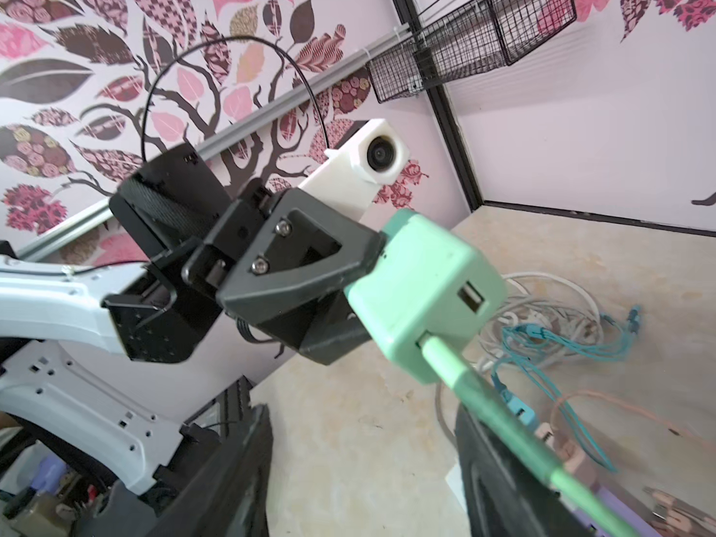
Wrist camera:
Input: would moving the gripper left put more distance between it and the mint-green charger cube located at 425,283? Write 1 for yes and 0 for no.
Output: 1
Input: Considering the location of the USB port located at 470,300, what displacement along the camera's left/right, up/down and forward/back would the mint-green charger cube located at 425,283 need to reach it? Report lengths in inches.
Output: 0.5 in right, 0.2 in down, 0.0 in forward
